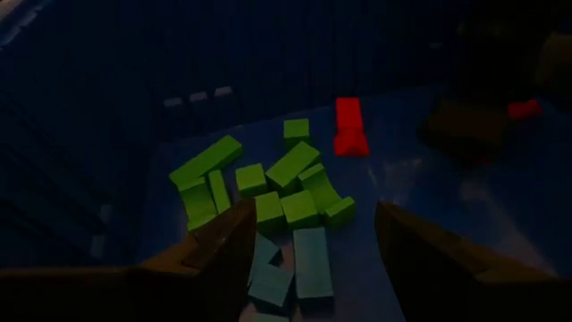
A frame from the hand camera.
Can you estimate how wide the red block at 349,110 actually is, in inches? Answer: 1.2 in or so.
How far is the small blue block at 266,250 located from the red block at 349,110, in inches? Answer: I get 8.3 in.
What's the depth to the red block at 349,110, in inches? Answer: The red block at 349,110 sits about 14.8 in away.
